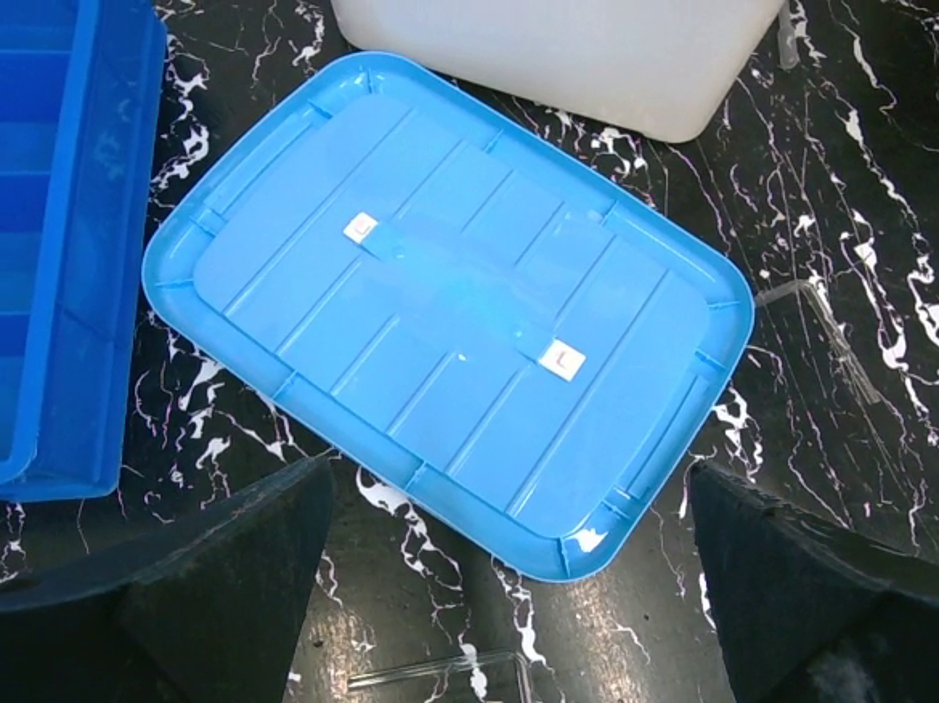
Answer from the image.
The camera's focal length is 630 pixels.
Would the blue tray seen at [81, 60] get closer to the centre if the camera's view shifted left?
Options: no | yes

yes

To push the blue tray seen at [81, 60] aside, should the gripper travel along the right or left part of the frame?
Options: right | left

left

